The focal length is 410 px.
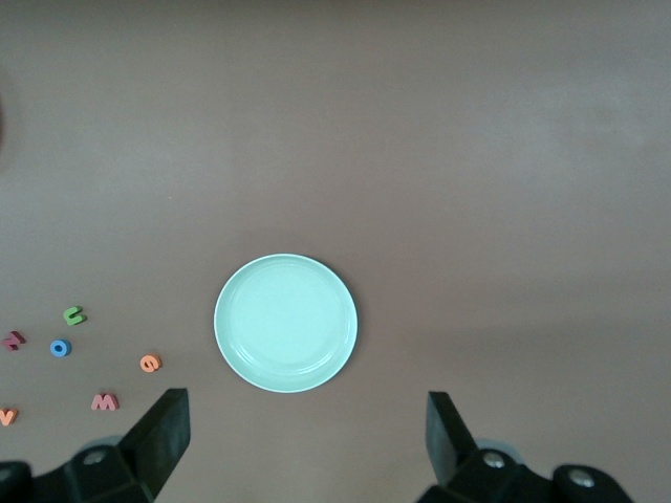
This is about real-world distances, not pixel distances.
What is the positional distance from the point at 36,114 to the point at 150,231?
222 millimetres

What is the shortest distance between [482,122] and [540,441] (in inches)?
18.59

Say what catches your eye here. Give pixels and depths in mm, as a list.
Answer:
- green plate (286, 324): 581 mm

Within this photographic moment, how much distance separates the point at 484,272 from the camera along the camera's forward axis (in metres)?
0.569

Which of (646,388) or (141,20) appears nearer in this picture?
(141,20)

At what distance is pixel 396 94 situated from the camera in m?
0.543

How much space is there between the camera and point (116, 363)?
0.598 m

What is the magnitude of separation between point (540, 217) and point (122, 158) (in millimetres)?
586

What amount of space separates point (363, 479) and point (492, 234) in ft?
1.354

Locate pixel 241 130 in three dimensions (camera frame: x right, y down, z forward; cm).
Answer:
(-13.2, -16.8, 55.3)

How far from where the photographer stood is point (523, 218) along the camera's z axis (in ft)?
1.833

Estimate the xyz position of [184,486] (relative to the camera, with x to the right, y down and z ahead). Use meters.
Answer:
(-0.238, 0.361, 0.621)

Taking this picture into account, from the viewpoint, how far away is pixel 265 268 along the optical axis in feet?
1.860

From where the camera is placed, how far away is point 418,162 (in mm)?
553

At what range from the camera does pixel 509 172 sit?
552 mm

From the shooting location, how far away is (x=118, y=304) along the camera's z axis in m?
0.587

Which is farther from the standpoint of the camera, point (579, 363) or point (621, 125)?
point (579, 363)
